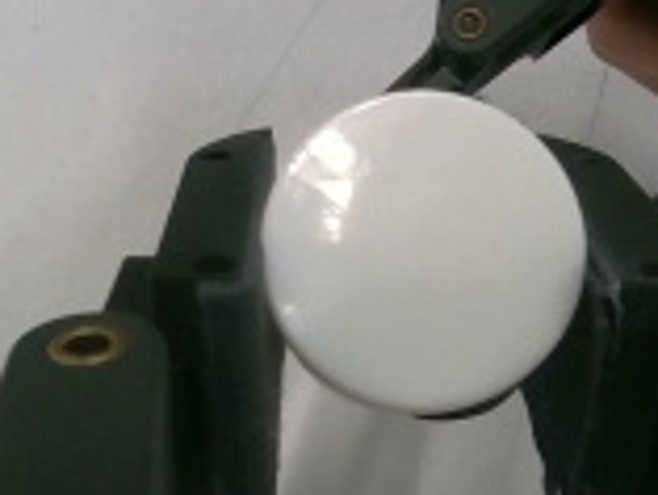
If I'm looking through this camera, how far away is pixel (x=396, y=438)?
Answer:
0.197m
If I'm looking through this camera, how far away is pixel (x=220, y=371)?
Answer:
0.086m
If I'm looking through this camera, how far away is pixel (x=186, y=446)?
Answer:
0.087m
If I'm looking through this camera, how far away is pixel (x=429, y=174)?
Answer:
0.096m
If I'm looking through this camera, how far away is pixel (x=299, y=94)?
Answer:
0.257m
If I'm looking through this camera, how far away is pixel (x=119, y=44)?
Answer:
0.250m
